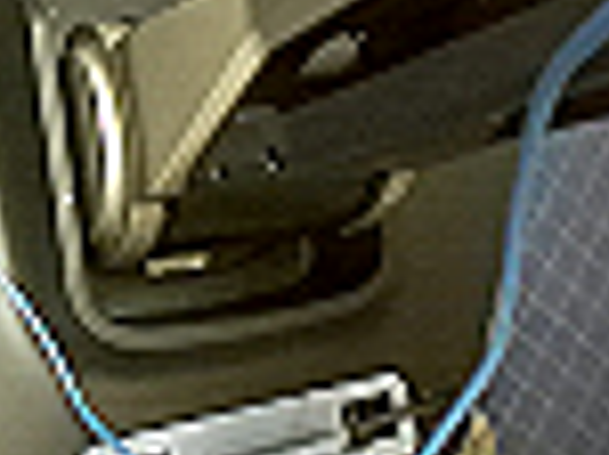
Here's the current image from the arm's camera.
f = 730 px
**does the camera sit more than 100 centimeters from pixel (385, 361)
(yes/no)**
No

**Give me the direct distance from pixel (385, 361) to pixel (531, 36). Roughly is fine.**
About 31 centimeters

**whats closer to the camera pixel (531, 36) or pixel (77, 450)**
Pixel (531, 36)

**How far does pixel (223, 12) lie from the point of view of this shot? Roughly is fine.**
About 28 centimeters

